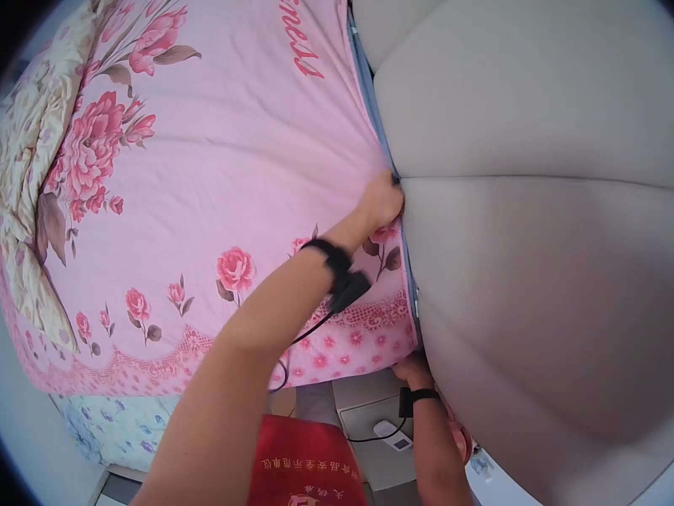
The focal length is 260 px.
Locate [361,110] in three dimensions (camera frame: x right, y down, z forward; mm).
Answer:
(39, -258, 419)

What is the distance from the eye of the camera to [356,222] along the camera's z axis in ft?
1.097

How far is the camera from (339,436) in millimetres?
535

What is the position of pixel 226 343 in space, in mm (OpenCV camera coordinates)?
(-110, 87, 228)

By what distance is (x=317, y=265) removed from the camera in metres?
0.297

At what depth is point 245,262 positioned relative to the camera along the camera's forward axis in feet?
1.454

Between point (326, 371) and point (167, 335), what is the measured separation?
1.201 ft

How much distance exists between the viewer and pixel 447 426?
344mm

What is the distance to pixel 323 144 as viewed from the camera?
0.423 m

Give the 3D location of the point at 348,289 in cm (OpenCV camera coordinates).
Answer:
(1.5, 4.9, 34.1)

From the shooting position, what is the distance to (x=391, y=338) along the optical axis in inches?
19.61

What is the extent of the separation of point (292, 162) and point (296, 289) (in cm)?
24.3

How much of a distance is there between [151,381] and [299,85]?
2.457ft

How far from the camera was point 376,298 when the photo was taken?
476 millimetres

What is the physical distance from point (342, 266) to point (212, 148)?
1.035 ft

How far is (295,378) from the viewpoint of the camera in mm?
509

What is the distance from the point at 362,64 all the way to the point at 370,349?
557mm

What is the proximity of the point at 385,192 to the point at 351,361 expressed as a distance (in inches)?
13.24
